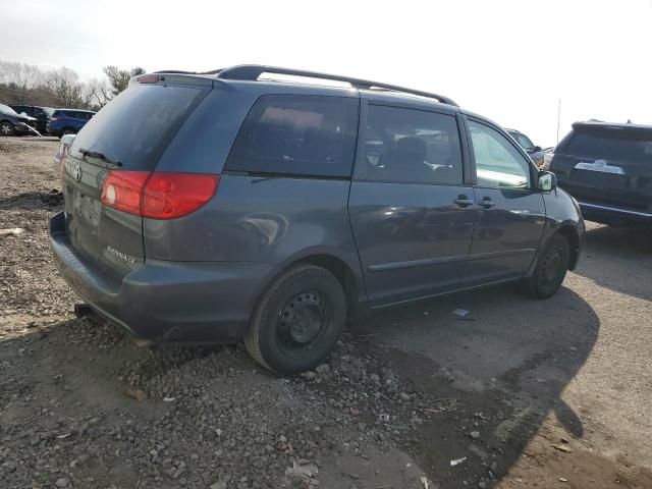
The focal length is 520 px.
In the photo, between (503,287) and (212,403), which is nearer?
(212,403)

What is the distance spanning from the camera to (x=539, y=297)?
17.3ft

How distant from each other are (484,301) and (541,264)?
678 millimetres

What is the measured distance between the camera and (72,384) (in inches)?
116

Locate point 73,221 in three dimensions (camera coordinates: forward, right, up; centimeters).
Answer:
(326, -160, 15)

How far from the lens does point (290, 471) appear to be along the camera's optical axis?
2.48 meters

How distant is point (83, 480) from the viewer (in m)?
2.30

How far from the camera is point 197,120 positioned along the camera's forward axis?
270 centimetres

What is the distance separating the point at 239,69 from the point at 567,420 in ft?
9.56

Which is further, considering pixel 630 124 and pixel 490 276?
pixel 630 124

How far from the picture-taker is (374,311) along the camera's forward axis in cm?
362

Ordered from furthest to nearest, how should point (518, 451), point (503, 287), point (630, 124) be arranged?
point (630, 124) → point (503, 287) → point (518, 451)

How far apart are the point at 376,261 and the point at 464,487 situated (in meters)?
1.46

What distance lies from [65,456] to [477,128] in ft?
12.0

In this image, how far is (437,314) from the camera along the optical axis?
4.62 metres

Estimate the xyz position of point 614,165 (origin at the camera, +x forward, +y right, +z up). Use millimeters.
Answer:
(7297, 4090, 1118)

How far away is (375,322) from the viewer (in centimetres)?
427

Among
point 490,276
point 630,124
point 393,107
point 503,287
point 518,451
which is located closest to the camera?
point 518,451

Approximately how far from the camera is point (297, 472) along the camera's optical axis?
248 centimetres

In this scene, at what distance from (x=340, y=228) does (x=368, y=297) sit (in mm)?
613

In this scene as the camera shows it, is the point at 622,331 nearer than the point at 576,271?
Yes

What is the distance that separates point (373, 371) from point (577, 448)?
1.27m

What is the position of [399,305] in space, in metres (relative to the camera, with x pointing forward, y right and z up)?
(3.79, 0.54, -0.45)
